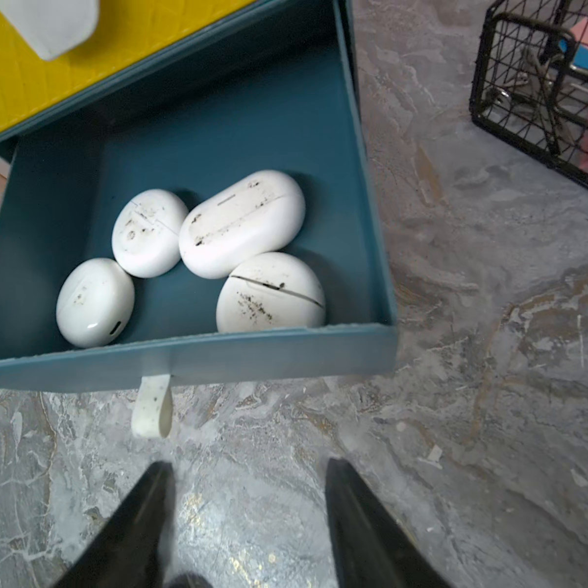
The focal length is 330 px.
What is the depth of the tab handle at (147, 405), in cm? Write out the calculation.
Real size ≈ 1.5 cm
Endpoints: (134, 404), (172, 407)
Size in pixels = sqrt((172 - 134)^2 + (407 - 404)^2) = 38 px
Depth = focal length * real size / size in pixels = 330 * 1.5 / 38 = 13.0 cm
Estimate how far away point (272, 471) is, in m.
0.207
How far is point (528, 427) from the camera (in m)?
0.168
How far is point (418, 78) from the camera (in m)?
0.272
